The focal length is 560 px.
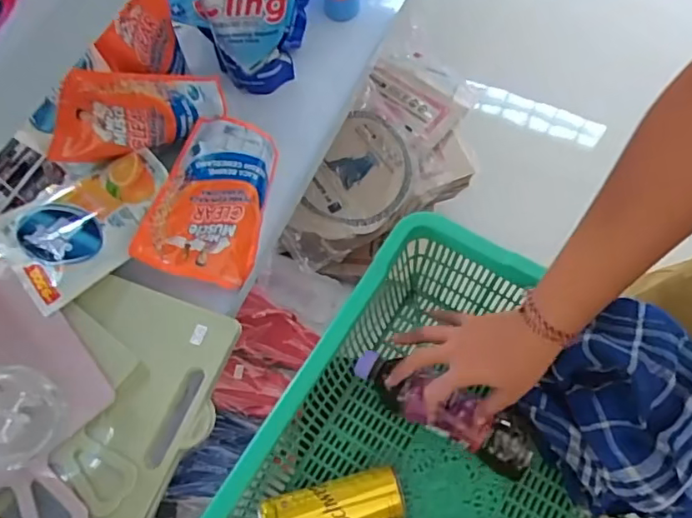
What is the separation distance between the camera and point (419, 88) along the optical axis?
1092 millimetres

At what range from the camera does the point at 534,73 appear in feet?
5.523

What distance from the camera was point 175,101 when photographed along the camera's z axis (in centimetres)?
64.6

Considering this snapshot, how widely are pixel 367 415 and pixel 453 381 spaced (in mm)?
131

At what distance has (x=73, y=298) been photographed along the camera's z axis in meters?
0.603

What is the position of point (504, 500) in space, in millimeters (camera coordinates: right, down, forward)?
(158, 241, 561)

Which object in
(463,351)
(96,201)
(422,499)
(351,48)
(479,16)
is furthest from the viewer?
(479,16)

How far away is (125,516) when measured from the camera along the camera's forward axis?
0.517 meters

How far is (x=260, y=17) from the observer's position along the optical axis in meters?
0.659

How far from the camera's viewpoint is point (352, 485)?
1.748 feet

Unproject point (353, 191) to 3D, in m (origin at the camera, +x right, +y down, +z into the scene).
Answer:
(0.012, -0.116, 0.961)

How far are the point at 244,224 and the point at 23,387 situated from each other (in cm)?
27.3

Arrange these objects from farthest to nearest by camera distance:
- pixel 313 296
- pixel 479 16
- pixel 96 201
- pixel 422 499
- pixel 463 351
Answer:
pixel 479 16 → pixel 313 296 → pixel 96 201 → pixel 422 499 → pixel 463 351

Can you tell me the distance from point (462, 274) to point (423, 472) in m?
0.207

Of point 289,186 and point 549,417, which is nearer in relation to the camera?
point 549,417

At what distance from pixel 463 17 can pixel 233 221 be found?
47.18 inches

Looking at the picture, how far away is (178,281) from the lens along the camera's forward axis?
0.619 m

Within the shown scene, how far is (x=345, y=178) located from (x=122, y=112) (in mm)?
427

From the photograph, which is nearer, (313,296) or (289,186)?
(289,186)

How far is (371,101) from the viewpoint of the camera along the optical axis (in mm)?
1039

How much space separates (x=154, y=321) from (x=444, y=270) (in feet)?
1.033

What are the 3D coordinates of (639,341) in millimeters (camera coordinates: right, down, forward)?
(254, 71, 487)

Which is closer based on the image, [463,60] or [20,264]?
[20,264]
